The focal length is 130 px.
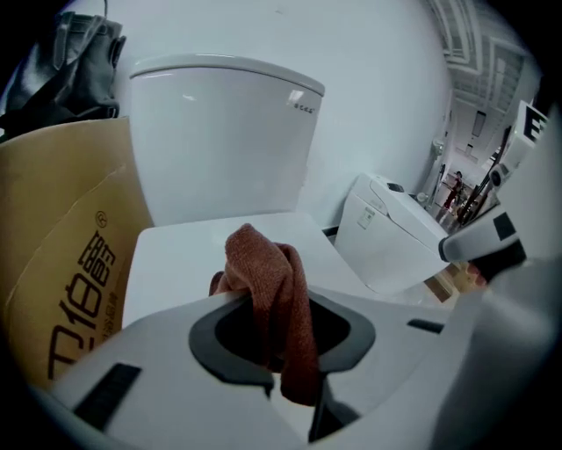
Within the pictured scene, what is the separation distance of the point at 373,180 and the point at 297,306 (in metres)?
0.71

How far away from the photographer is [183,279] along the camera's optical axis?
5.71 inches

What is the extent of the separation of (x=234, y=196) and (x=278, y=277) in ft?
0.71

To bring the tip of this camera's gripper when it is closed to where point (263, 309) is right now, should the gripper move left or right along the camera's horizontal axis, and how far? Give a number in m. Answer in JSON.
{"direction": "left", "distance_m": 0.019}

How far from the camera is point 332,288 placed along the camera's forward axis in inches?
7.39

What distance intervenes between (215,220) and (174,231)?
2.98 inches

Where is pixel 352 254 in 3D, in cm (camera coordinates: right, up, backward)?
(42.0, -18.2, -71.6)

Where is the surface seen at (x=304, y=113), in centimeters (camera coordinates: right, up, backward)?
(4.4, 21.2, -21.1)

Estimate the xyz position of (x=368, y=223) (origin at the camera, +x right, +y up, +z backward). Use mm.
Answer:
(430, 0, -587)

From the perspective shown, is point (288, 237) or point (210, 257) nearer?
point (210, 257)

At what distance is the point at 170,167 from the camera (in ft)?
0.57

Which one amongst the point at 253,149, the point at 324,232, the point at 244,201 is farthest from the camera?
the point at 324,232

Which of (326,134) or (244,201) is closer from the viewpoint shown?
(244,201)

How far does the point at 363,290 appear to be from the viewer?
0.636 feet

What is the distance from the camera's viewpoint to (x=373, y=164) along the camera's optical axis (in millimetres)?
722

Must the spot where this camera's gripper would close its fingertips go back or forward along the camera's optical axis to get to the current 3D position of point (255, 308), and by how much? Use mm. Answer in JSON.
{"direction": "back", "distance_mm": 36}

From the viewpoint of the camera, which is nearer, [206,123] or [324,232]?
[206,123]

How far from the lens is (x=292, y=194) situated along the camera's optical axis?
0.32 m

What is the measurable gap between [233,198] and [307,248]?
0.576 ft

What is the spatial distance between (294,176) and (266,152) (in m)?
0.09

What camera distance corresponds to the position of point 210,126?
0.17 metres

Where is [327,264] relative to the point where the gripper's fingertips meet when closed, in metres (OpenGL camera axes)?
(0.075, -0.018, -0.112)

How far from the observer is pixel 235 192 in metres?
0.25

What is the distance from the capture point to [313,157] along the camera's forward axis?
524 mm

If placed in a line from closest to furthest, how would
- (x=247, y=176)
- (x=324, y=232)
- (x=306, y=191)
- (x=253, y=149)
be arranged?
(x=253, y=149), (x=247, y=176), (x=306, y=191), (x=324, y=232)

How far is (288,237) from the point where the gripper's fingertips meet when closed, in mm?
137

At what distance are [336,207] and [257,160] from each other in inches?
27.47
